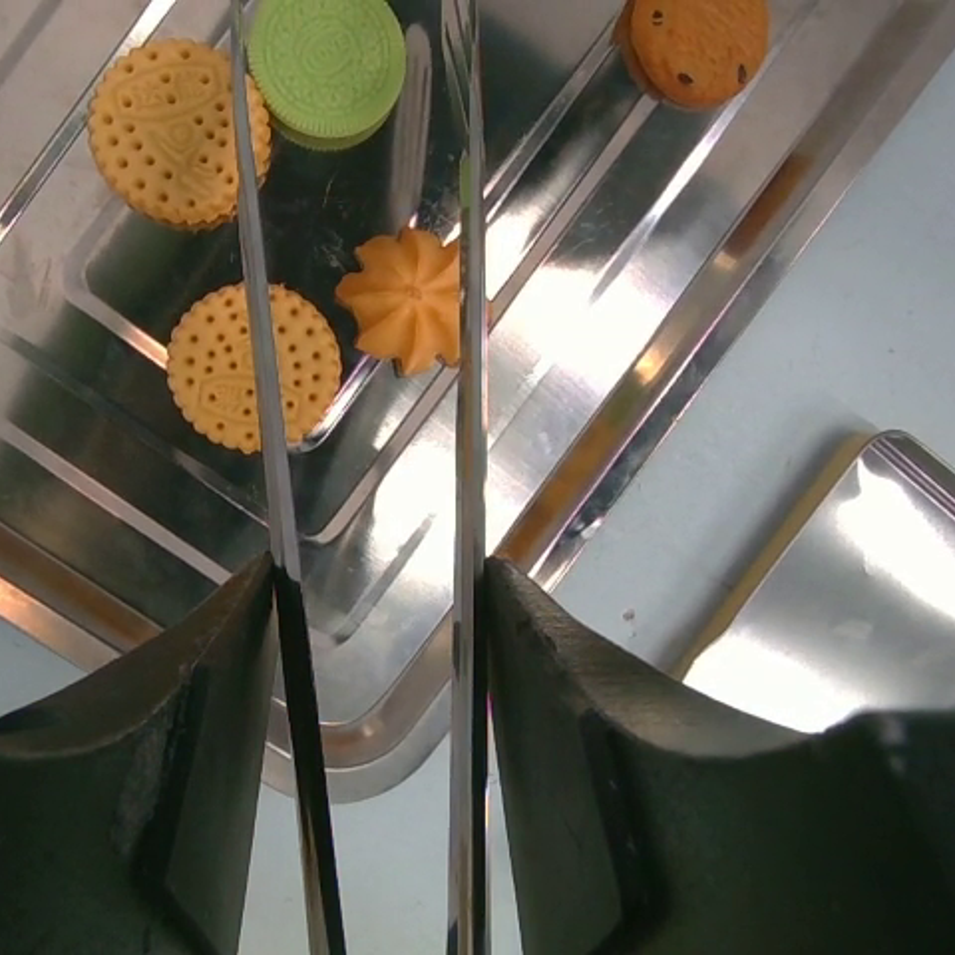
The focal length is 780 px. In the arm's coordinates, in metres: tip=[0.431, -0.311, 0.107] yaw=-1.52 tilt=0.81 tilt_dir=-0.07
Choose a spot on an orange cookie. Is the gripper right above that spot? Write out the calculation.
Orange cookie: pixel (158, 124)
Going straight down, the gripper lands at: (346, 516)
Gap right in the picture ≈ -0.051 m
Gap up in the picture ≈ 0.110 m
Picture right, in the arm's axes = (cos(yaw), sin(yaw)) = (cos(-1.52), sin(-1.52)) = (0.051, -0.999)
Picture up, in the arm's axes = (-sin(yaw), cos(yaw)) = (0.999, 0.051)
Move = gap right * picture right + gap up * picture up = -0.051 * (0.051, -0.999) + 0.110 * (0.999, 0.051) = (0.107, 0.057) m
Goal = tip + move = (0.431, -0.311) + (0.107, 0.057) = (0.538, -0.254) m
Length of the move = sqrt(0.107^2 + 0.057^2) = 0.121 m
Lined up (within 0.02 m)? 0.121 >= 0.02, so no
